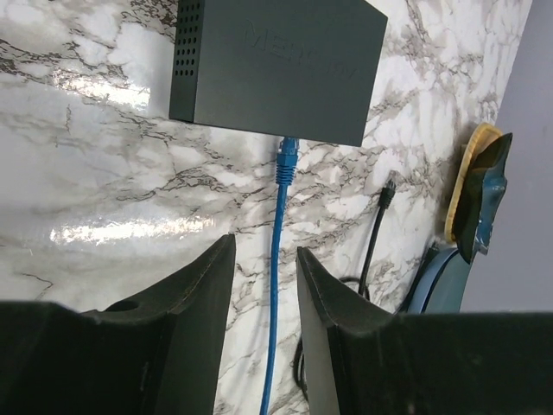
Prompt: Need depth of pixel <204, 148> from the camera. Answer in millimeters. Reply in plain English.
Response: I'd say 203 mm.

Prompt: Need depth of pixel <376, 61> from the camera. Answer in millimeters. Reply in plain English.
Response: I'd say 260 mm.

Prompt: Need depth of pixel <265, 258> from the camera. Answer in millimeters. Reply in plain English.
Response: I'd say 269 mm.

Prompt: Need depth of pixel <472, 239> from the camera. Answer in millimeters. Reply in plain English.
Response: I'd say 499 mm.

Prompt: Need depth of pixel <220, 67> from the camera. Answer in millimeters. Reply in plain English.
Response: I'd say 167 mm.

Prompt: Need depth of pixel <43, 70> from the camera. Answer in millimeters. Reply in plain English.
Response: I'd say 139 mm.

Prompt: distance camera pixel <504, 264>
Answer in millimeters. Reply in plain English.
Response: Its depth is about 660 mm.

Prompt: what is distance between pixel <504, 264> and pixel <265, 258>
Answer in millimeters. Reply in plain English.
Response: My estimate is 603 mm.

